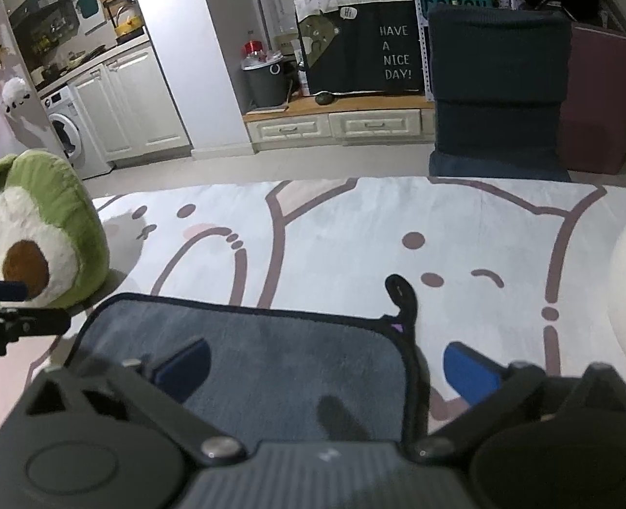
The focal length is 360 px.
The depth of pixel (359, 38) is 62in.
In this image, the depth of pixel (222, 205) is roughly 16in.
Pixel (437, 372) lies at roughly 8in from the camera.
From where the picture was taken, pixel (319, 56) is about 68in away.
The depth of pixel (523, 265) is 10in.
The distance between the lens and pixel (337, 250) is 12in.
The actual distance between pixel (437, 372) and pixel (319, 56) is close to 74in.
